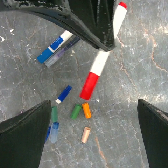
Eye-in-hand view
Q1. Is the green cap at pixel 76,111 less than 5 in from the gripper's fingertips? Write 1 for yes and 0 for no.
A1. 0

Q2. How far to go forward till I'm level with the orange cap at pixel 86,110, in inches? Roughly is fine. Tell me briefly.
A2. Close to 3 in.

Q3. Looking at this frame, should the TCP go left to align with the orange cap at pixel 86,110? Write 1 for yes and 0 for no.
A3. 1

